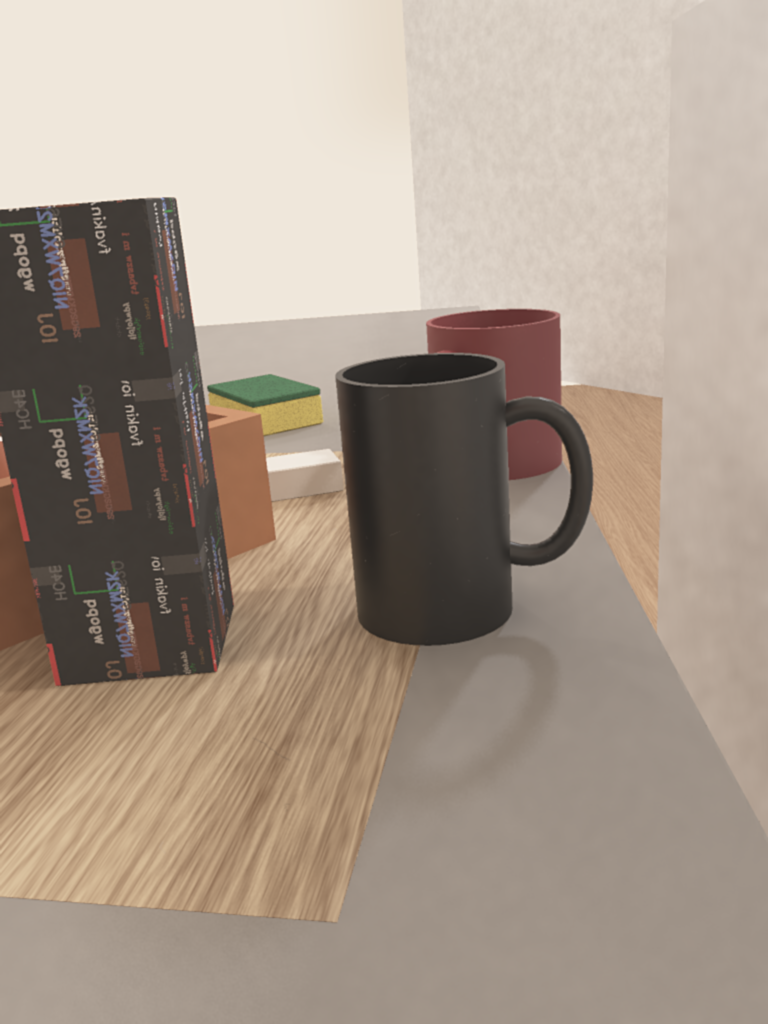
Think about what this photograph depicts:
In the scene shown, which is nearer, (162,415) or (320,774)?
(320,774)

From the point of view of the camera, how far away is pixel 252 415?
511 mm

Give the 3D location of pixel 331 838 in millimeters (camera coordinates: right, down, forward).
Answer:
(-16, 101, 286)

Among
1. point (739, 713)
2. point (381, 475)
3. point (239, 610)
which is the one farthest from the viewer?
point (739, 713)

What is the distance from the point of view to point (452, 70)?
17.160ft

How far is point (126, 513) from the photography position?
366 mm

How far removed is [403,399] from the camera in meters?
0.365

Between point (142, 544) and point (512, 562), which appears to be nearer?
point (142, 544)

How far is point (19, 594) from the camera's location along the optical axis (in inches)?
16.89

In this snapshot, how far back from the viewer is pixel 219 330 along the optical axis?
142.8 centimetres

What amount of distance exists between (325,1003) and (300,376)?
32.94 inches

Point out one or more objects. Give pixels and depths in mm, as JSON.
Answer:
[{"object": "mug", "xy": [442, 493], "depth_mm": 377}, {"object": "sponge", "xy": [271, 401], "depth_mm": 767}]

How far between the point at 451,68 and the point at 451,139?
37.3 centimetres

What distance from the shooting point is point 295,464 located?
608 millimetres

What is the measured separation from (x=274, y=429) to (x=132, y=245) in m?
0.442

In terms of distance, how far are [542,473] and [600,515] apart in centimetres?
253.3

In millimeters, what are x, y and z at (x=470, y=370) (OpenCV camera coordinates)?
(39, -64, 420)

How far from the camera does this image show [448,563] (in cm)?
38.8
